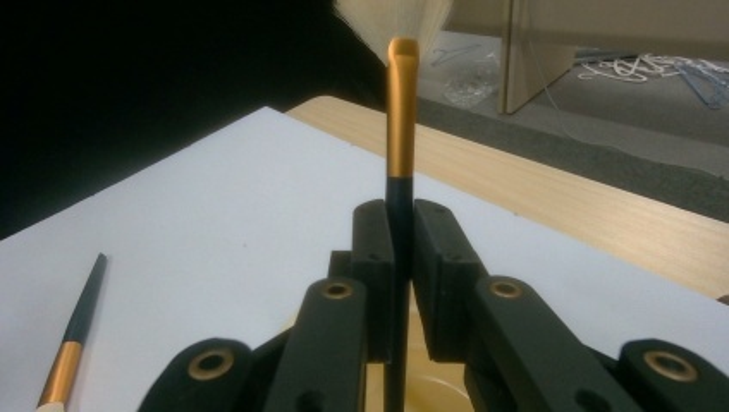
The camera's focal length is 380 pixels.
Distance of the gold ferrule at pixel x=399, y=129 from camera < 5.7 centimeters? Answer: no
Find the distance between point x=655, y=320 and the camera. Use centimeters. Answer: 21.5 centimeters
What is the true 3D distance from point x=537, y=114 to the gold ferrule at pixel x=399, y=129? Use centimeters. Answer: 176.5 centimeters
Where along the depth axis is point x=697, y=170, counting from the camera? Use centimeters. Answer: 123.6 centimeters
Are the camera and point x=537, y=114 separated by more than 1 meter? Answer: yes
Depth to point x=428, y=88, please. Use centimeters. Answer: 198.9 centimeters
